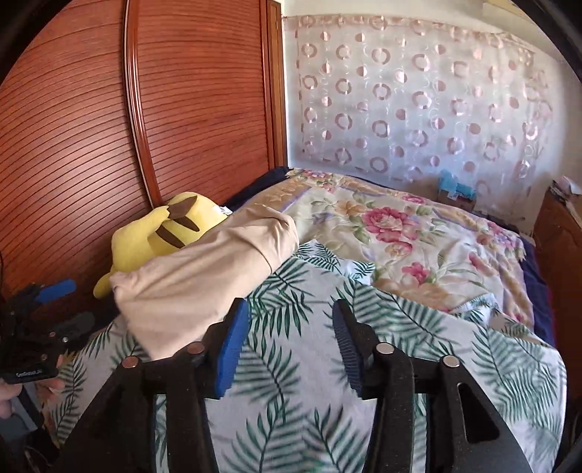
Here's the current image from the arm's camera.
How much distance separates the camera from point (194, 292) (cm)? 25
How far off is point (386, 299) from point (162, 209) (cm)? 51
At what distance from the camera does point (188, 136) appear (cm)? 73
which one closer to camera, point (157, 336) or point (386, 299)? point (157, 336)
